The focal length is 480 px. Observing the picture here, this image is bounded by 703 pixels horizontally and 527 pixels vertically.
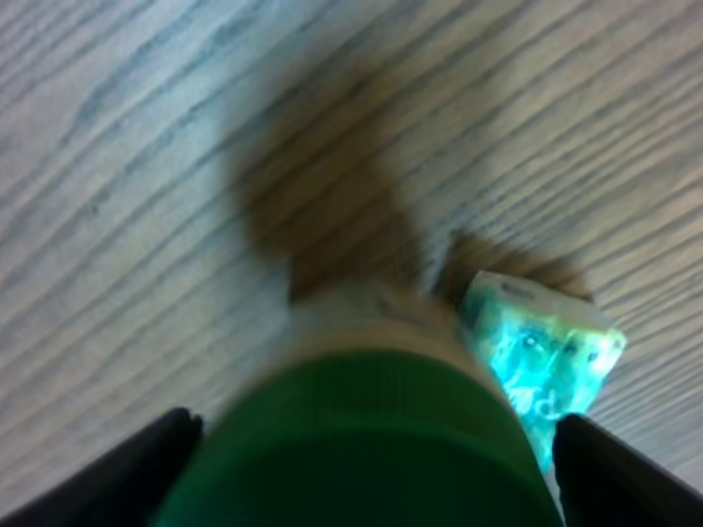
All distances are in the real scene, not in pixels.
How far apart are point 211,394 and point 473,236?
0.112 meters

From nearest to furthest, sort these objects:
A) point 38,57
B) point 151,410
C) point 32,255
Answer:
point 38,57, point 32,255, point 151,410

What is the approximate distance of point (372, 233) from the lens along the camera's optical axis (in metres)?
0.157

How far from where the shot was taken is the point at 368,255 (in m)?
0.160

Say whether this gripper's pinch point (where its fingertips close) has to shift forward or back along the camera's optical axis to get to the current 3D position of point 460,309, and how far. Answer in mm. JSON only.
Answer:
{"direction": "forward", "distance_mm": 72}

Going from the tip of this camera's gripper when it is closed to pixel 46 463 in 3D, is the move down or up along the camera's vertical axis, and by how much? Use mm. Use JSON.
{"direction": "down", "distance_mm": 42}

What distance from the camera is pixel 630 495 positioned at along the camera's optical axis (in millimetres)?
64

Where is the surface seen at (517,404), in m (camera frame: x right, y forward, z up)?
(0.056, 0.156, -0.048)

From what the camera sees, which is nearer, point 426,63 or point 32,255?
point 426,63

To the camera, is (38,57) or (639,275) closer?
(38,57)

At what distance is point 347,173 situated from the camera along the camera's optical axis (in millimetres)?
148

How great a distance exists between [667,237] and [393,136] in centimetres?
10.5

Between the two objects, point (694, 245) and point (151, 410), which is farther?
point (151, 410)

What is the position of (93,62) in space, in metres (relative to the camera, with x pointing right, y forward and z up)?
(-0.070, 0.135, 0.055)

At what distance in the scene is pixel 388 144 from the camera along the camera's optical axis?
0.476ft

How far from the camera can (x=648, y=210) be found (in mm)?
156

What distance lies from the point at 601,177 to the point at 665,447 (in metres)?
0.135

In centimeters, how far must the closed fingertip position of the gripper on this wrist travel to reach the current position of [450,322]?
7.7

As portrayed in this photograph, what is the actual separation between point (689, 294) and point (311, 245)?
0.143m

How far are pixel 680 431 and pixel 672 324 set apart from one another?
0.059 meters

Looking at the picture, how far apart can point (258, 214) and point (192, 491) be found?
0.091m

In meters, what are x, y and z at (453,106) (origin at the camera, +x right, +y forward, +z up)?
(0.031, 0.141, 0.048)

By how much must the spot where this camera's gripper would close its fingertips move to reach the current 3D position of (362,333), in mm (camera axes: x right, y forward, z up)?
(-5, 24, 17)

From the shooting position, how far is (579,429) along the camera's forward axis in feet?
0.269

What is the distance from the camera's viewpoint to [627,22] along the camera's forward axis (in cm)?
13.2

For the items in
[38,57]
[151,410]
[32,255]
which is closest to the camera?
[38,57]

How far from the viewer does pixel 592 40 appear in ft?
0.439
